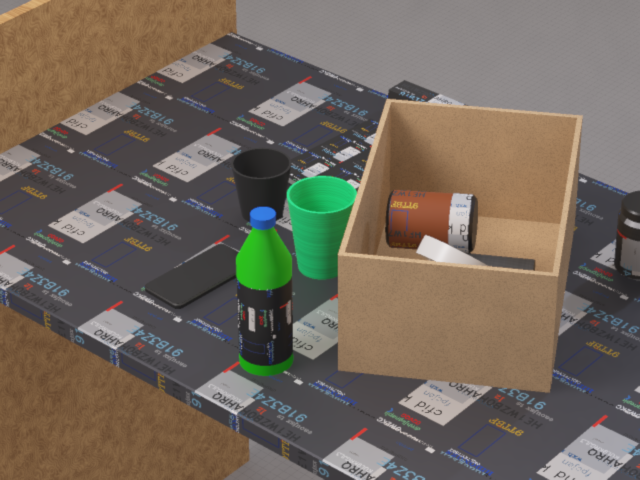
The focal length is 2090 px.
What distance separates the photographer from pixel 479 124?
9.101 feet

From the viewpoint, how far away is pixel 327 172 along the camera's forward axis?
293.4 cm

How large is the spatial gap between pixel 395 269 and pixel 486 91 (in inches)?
99.25

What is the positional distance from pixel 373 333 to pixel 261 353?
5.45 inches

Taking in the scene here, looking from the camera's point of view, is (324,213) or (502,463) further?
(324,213)

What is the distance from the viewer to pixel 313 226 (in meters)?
2.676

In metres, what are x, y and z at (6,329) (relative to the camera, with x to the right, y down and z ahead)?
(-0.472, 0.135, 3.150)

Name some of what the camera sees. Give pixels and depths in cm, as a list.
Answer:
- cup (319, 222): 267.0 cm
- can (431, 219): 261.9 cm

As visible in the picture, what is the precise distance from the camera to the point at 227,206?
2882mm

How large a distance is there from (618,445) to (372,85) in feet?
8.557

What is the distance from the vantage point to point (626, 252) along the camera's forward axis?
270.6 centimetres

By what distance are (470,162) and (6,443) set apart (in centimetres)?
91.8

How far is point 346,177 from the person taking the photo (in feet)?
9.588

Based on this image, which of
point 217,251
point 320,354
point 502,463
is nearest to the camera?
point 502,463

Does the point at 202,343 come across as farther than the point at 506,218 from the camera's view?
No

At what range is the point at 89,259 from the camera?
9.101 feet

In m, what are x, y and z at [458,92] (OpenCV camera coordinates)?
(0.327, -0.348, 4.939)

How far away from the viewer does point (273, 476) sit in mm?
3766
